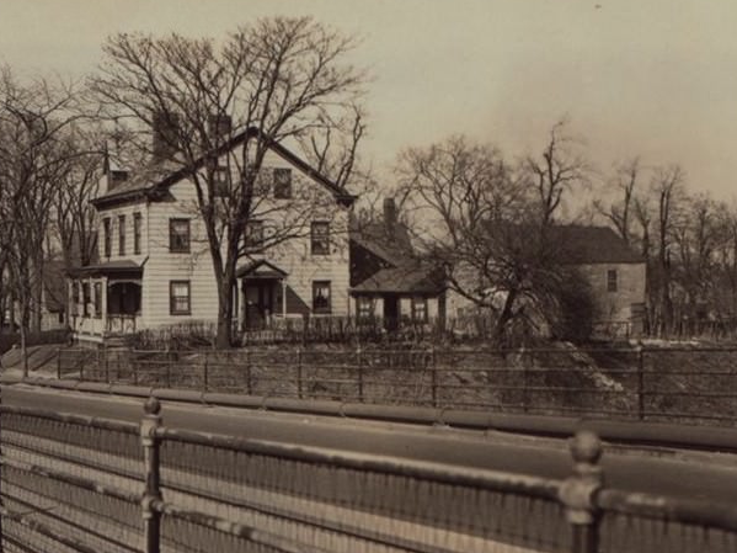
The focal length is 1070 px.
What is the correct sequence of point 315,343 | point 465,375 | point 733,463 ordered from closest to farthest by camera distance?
point 733,463, point 465,375, point 315,343

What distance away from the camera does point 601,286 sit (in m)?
77.1

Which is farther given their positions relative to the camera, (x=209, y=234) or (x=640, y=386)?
(x=209, y=234)

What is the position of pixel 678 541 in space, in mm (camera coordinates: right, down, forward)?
(705, 602, 2392)

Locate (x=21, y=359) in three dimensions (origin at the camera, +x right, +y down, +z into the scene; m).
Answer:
(-13.24, 3.16, 41.70)

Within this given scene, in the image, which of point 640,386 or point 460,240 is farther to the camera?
point 460,240

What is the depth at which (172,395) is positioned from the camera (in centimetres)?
2528

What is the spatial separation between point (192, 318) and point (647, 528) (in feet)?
164

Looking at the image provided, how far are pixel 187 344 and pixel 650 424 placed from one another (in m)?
28.6

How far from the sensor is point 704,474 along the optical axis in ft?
38.1

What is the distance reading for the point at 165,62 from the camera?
38185 millimetres

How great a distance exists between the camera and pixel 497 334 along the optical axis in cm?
3938

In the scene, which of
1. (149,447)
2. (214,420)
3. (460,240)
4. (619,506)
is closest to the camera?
(619,506)

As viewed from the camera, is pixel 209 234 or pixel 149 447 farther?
pixel 209 234

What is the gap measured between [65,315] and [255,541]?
80348mm

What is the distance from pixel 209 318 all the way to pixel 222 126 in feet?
45.4

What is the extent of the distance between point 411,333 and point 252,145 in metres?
10.9

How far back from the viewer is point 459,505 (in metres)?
2.90

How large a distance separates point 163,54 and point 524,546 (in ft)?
120

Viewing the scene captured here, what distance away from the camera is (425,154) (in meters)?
51.7

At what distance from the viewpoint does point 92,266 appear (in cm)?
5322

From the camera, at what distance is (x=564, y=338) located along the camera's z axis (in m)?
41.7

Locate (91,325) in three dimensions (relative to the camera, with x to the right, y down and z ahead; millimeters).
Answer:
(-14160, 2534, 55762)
